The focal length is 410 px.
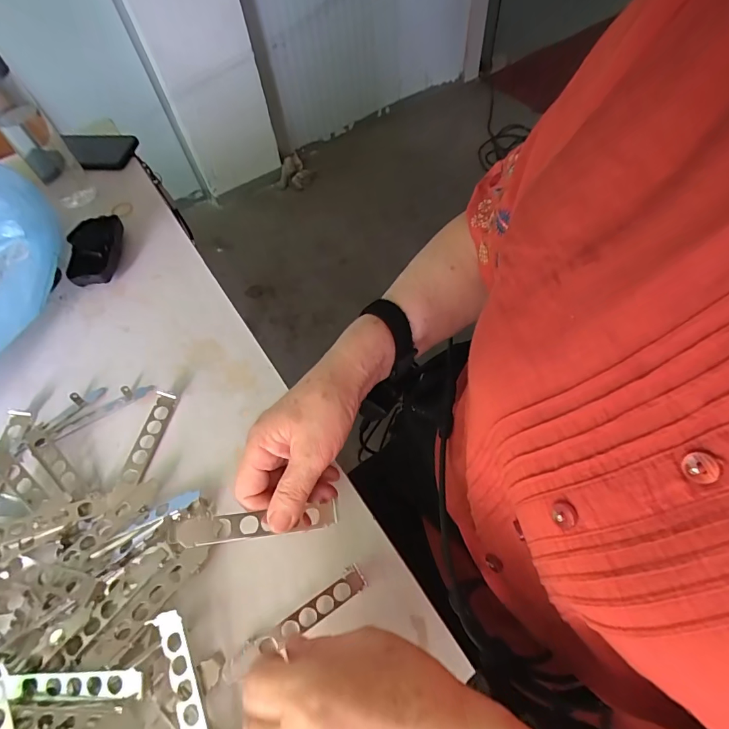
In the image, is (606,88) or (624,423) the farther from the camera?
(606,88)

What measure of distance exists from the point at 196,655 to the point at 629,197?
407 millimetres

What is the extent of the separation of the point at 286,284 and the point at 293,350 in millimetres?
249

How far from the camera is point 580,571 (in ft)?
0.642

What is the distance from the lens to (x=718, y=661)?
15.8 cm

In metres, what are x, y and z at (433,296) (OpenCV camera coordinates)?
(0.060, -0.059, 0.356)

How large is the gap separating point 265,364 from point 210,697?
0.279m

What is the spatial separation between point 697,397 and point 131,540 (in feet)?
1.316

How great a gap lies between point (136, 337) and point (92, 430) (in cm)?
11.5

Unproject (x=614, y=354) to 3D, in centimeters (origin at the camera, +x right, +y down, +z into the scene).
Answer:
(11.3, -0.4, 18.6)

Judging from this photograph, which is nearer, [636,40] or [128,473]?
[636,40]

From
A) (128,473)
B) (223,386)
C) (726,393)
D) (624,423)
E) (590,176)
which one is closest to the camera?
(726,393)

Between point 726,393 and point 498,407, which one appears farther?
point 498,407

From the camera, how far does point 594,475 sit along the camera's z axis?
0.635 feet

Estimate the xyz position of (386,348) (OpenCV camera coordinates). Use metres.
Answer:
(0.018, -0.013, 0.330)

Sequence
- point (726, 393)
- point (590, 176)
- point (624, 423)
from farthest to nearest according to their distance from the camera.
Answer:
point (590, 176), point (624, 423), point (726, 393)

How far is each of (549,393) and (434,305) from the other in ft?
0.539

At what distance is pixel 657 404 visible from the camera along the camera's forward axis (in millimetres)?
176

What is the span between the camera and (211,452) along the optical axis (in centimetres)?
39.1

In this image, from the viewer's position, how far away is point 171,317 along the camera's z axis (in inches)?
19.07

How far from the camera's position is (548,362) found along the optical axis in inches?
8.20

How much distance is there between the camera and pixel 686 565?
6.43 inches

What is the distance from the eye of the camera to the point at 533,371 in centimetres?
21.4
